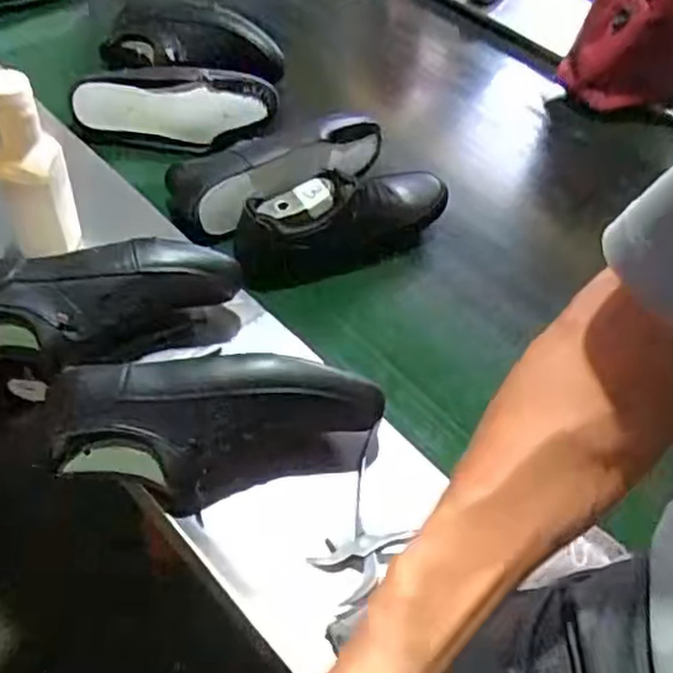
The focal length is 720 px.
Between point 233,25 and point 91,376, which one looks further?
point 233,25

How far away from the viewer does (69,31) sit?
124.6cm

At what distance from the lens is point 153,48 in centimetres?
106.6

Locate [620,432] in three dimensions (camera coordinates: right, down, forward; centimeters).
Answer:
(14.2, 4.8, 36.4)

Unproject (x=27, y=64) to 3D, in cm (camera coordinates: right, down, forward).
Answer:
(-53.3, -46.7, 123.5)

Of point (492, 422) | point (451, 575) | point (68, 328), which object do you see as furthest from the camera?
point (68, 328)

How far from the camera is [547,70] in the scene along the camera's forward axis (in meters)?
1.188

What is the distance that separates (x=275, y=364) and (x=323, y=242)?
0.262 m

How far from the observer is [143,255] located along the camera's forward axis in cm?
68.8

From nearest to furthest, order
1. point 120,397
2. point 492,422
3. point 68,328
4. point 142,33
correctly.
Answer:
1. point 492,422
2. point 120,397
3. point 68,328
4. point 142,33

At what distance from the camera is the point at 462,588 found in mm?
337

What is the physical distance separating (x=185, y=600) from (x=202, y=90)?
0.865m

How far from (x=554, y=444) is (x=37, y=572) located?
1.092 metres

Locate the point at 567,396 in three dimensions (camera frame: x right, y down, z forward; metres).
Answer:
(0.118, 0.031, 0.371)

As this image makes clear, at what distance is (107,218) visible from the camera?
887 millimetres

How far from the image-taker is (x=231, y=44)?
42.21 inches

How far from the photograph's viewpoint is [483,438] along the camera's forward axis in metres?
0.378

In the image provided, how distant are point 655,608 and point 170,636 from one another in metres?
1.073

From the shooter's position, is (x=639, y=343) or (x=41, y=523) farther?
(x=41, y=523)

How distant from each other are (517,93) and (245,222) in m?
0.745

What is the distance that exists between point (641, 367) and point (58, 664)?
3.833ft

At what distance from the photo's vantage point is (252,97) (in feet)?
3.213

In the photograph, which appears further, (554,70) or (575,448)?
(554,70)
